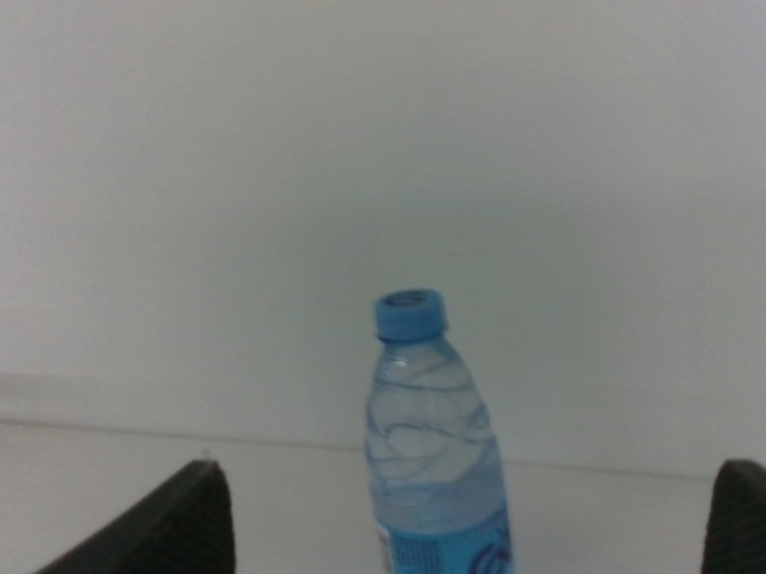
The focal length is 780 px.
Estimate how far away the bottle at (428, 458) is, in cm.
38.1
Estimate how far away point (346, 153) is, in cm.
48.3
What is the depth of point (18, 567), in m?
0.46
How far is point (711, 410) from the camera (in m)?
0.47
